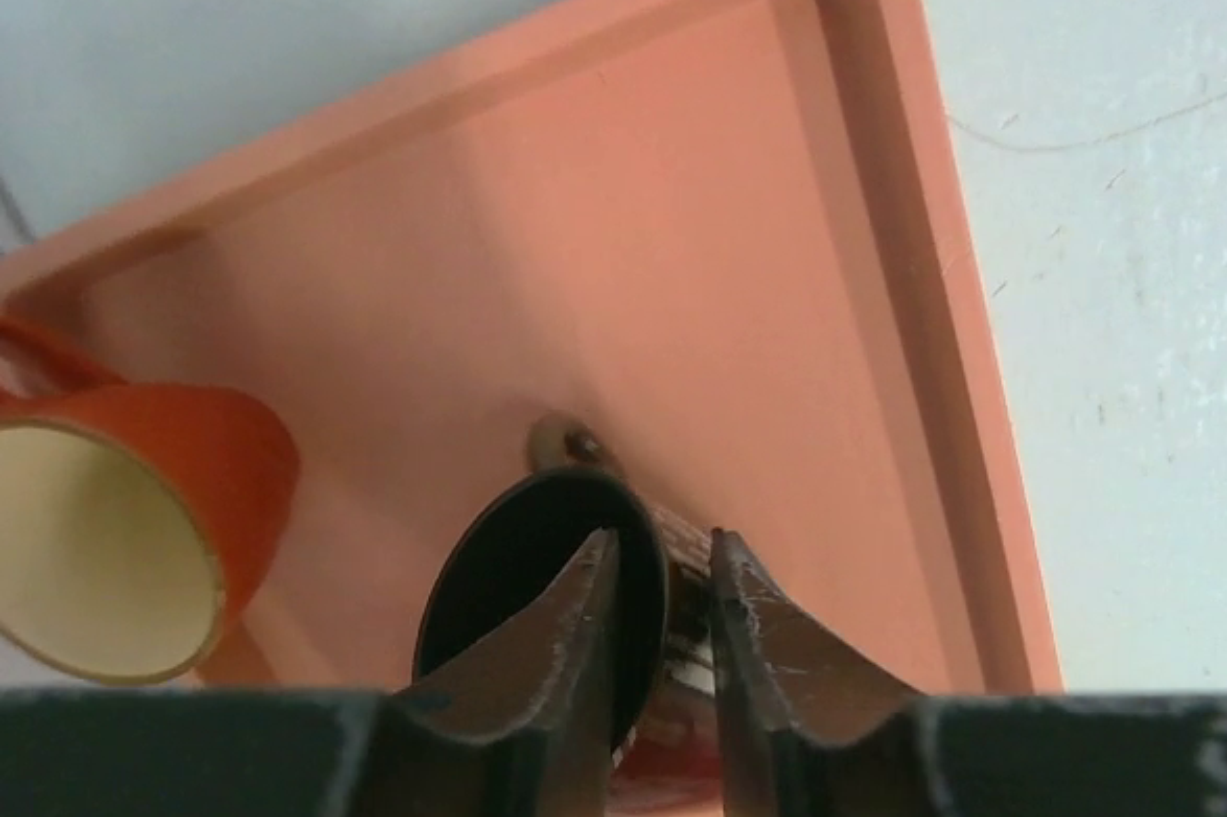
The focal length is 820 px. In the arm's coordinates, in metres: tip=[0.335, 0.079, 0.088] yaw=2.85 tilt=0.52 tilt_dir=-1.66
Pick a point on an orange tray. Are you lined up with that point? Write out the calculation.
Orange tray: at (661, 214)
Spot straight below the gripper: (670, 531)
Offset right in the image: about -0.008 m
Offset up in the image: about 0.053 m
Image right, in the arm's axes = (cos(yaw), sin(yaw)) = (cos(2.85), sin(2.85)) = (-0.958, 0.287)
Image up, in the arm's axes = (-sin(yaw), cos(yaw)) = (-0.287, -0.958)
Move = offset right * image right + offset up * image up = -0.008 * (-0.958, 0.287) + 0.053 * (-0.287, -0.958) = (-0.008, -0.053) m
Goal = tip + move = (0.335, 0.079) + (-0.008, -0.053) = (0.327, 0.026) m
Length of the move = sqrt((-0.008)^2 + (-0.053)^2) = 0.054 m
Lined up (within 0.02 m)? 0.054 >= 0.02, so no
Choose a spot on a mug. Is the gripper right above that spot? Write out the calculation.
Mug: at (147, 492)
Spot straight below the gripper: (670, 531)
Offset right in the image: about -0.106 m
Offset up in the image: about 0.005 m
Image right, in the arm's axes = (cos(yaw), sin(yaw)) = (cos(2.85), sin(2.85)) = (-0.958, 0.287)
Image up, in the arm's axes = (-sin(yaw), cos(yaw)) = (-0.287, -0.958)
Move = offset right * image right + offset up * image up = -0.106 * (-0.958, 0.287) + 0.005 * (-0.287, -0.958) = (0.100, -0.035) m
Goal = tip + move = (0.335, 0.079) + (0.100, -0.035) = (0.435, 0.044) m
Length of the move = sqrt(0.100^2 + (-0.035)^2) = 0.106 m
Lined up (within 0.02 m)? 0.106 >= 0.02, so no
